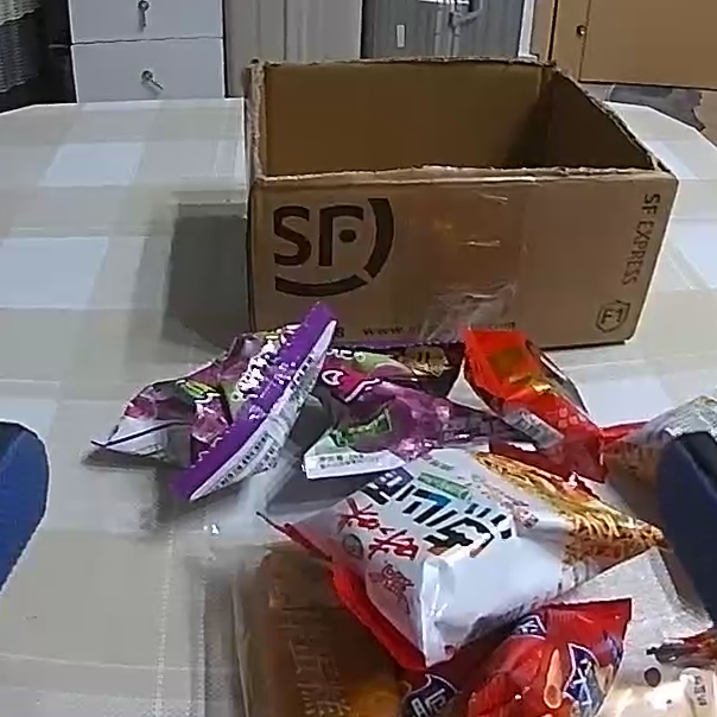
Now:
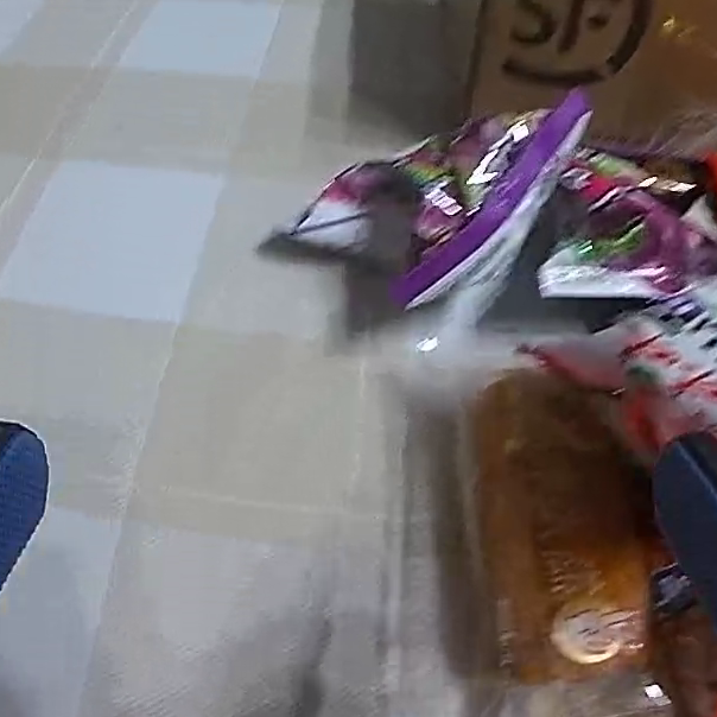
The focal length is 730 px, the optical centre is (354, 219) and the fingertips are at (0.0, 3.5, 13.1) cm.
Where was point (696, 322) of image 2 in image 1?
[401, 491]
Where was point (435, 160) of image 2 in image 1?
[212, 376]
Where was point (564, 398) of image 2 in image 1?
[313, 564]
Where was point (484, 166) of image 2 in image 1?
[243, 380]
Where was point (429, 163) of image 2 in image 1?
[206, 379]
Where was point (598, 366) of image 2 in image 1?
[326, 535]
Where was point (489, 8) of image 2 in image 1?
[254, 237]
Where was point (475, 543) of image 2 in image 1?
[245, 683]
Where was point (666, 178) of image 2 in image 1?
[424, 362]
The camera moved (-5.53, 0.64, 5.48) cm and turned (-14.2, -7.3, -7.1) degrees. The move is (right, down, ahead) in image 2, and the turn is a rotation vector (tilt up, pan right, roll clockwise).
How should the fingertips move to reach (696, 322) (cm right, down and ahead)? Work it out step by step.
Match in image 1: (401, 491)
Lens distortion: too large to triangulate
Estimated depth ≈ 18.2 cm
Right of the camera ≈ 9.3 cm
Down from the camera ≈ 2.8 cm
Offset = (right, down, depth) − fingertips = (9.3, 2.8, 18.2) − (0.0, 3.5, 13.1) = (9.3, -0.7, 5.1) cm
Would the fingertips close on that exact spot? no
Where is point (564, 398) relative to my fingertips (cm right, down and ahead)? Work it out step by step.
Match in image 1: (313, 564)
Lens distortion: too large to triangulate
Estimated depth ≈ 20.9 cm
Right of the camera ≈ 6.3 cm
Down from the camera ≈ 5.4 cm
Offset = (right, down, depth) − fingertips = (6.3, 5.4, 20.9) − (0.0, 3.5, 13.1) = (6.3, 1.9, 7.8) cm
Would the fingertips close on that exact spot? no
